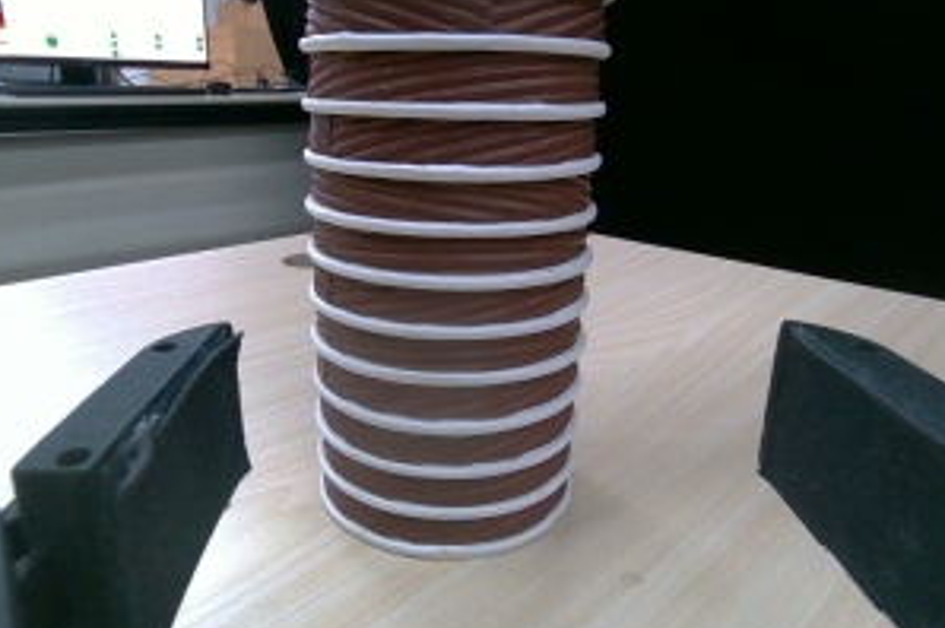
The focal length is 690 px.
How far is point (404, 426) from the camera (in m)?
0.193
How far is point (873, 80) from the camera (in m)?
0.567
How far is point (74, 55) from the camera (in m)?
1.591
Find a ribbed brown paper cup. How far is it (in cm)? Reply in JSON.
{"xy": [455, 49], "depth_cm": 16.0}
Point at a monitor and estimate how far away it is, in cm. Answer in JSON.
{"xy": [77, 4], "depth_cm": 156.7}
